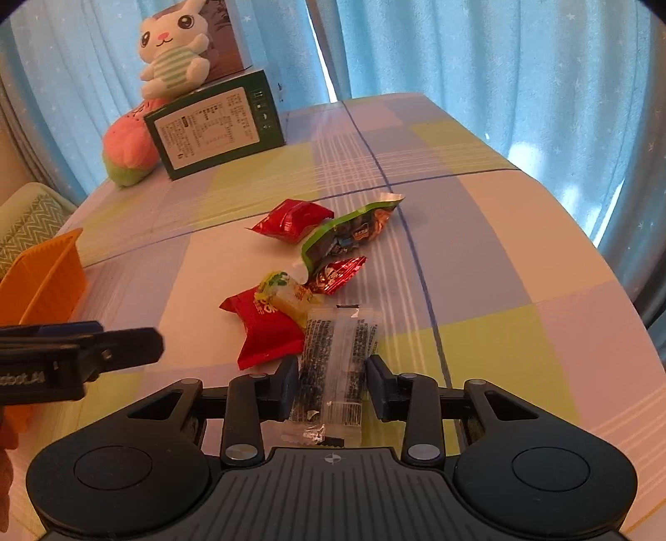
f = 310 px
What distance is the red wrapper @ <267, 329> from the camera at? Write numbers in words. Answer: Nineteen centimetres.
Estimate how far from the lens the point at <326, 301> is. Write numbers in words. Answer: Twenty-three centimetres.
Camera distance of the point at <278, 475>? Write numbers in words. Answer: Five centimetres.
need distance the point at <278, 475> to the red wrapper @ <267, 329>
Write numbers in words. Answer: Fourteen centimetres.
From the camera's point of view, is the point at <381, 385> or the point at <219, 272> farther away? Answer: The point at <219, 272>.
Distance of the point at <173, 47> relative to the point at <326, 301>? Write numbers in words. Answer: Forty-six centimetres.
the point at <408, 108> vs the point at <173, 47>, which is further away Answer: The point at <408, 108>.
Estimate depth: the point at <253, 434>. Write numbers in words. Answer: Six centimetres.
